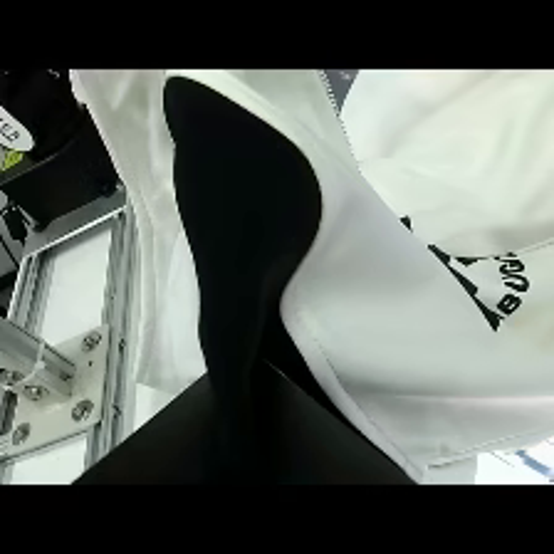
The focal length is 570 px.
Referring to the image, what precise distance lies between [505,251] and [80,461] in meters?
0.36

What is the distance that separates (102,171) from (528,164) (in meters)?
0.46

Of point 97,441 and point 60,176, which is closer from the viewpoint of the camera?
point 97,441

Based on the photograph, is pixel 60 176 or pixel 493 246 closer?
pixel 493 246

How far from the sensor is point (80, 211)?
2.314 feet

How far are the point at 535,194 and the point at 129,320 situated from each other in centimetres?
36.2

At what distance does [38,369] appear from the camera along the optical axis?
49.4cm

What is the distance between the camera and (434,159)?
0.46 metres

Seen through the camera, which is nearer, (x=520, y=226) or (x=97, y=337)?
(x=520, y=226)

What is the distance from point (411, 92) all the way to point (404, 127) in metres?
0.04

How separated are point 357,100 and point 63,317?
1.233 ft

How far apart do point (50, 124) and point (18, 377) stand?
0.30 meters

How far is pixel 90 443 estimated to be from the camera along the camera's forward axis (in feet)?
1.57

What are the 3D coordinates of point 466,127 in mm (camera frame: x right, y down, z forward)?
(183, -146, 460)

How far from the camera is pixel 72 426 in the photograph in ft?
1.62

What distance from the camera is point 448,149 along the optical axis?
455 mm

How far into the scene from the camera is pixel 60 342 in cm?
58.8

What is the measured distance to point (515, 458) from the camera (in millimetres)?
303

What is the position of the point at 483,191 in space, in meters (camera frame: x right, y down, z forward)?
(0.177, -0.085, 0.414)

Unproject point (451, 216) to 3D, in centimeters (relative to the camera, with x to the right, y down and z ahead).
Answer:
(15.2, -6.6, 40.9)

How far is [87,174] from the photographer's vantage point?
67.4cm
